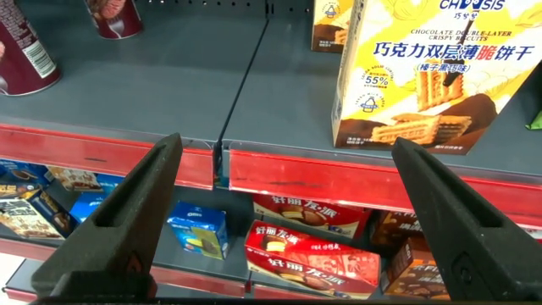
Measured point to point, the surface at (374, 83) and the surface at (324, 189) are 10.5 centimeters apart.
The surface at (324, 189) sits 25.9 centimeters from the camera.
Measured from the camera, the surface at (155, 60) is 36.2 centimeters away.
